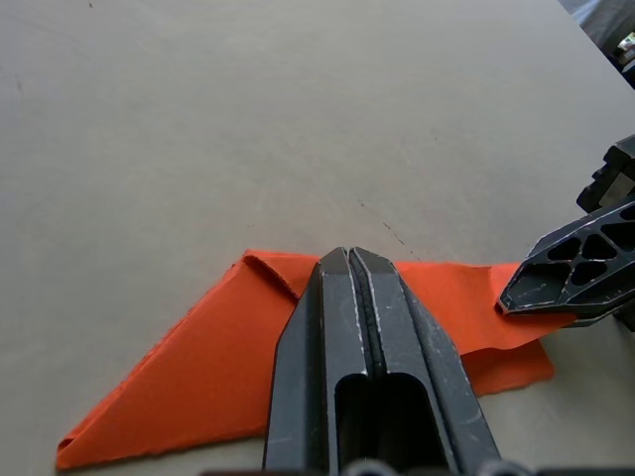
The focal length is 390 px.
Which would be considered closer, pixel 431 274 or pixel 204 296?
pixel 204 296

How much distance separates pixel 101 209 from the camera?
0.299 feet

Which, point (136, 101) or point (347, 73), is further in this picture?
point (347, 73)

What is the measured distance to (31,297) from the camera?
0.249ft

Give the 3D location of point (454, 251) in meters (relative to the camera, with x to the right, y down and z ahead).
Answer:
(0.052, 0.005, 0.145)

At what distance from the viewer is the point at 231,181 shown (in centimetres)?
11.2

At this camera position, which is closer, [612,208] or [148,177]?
[148,177]

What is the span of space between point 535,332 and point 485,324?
2.0 cm

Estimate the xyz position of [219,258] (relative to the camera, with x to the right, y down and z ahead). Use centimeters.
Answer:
(-2.4, 0.5, 9.7)

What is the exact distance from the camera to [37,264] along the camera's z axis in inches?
3.11

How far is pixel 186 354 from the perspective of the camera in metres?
0.079

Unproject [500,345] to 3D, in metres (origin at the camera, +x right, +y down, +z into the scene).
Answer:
(0.052, 0.031, 0.109)

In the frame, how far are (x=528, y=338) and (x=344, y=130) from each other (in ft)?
0.311

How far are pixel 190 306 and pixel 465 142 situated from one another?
158 mm

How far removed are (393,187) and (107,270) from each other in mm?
99

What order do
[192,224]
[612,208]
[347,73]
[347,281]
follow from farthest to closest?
[347,73] → [612,208] → [192,224] → [347,281]

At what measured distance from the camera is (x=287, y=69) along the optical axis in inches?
5.89

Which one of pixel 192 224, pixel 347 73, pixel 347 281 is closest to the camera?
pixel 347 281

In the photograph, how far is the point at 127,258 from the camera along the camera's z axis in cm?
8.8

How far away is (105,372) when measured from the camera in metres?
0.074

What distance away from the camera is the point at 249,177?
0.116 m

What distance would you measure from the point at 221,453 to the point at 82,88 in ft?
0.324
